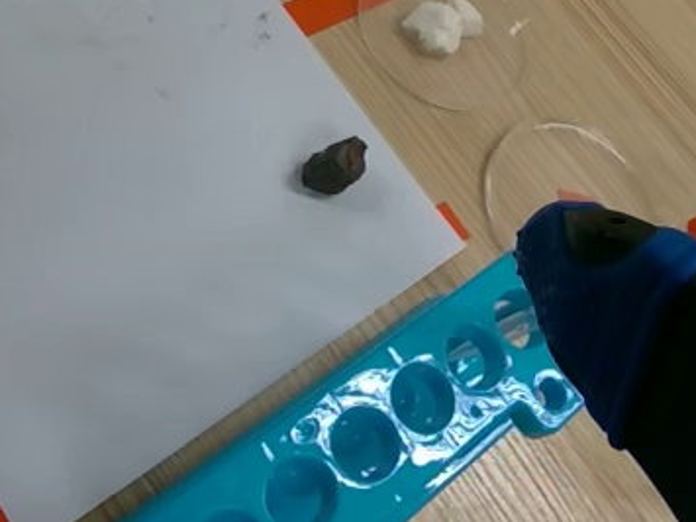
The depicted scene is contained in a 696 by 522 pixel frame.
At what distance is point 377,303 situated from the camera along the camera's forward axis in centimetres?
30.6

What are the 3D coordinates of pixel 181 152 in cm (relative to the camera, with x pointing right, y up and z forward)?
(-6.6, 4.3, 29.9)

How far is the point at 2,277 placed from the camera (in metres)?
0.258

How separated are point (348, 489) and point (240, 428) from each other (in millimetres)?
44

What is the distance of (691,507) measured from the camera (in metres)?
0.092

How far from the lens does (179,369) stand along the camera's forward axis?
26.9cm

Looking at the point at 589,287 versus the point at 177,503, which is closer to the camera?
the point at 589,287

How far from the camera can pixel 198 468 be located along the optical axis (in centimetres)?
24.8

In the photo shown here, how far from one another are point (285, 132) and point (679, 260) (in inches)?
9.60

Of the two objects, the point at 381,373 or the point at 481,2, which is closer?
the point at 381,373

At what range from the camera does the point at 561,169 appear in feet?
1.201

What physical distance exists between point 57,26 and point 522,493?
25.8cm

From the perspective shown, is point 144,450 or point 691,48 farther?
point 691,48

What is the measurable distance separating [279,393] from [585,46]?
25.4 cm

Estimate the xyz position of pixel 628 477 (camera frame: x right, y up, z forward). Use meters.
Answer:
(0.113, -0.087, 0.317)

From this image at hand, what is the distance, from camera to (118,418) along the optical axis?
256mm

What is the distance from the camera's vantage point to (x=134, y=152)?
292 millimetres
